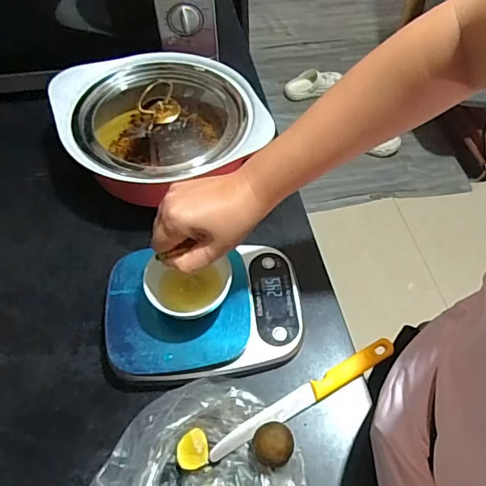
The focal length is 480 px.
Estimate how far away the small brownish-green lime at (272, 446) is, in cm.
43.5
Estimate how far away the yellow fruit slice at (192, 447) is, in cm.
44.2
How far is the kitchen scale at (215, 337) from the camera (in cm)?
51.3
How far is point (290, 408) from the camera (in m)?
0.466
